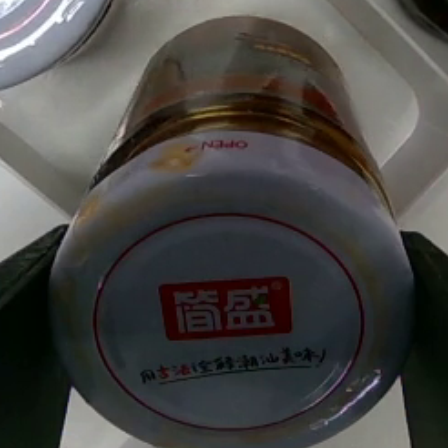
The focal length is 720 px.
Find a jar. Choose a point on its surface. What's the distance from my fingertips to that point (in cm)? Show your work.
Where the fingertips would meet: pixel (239, 245), depth ≈ 14.9 cm
Jar: pixel (232, 275), depth ≈ 11.3 cm
Forward = object depth - fingertip depth = 11.3 - 14.9 = -3.6 cm
Right of the fingertips ≈ 0.0 cm
Down from the fingertips ≈ 0.1 cm
Straight-line distance = sqrt(forward^2 + right^2 + down^2) = sqrt((-3.6)^2 + 0.0^2 + 0.1^2) = 3.6 cm
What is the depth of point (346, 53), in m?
0.24
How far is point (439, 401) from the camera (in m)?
0.10
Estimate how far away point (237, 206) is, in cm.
10.9
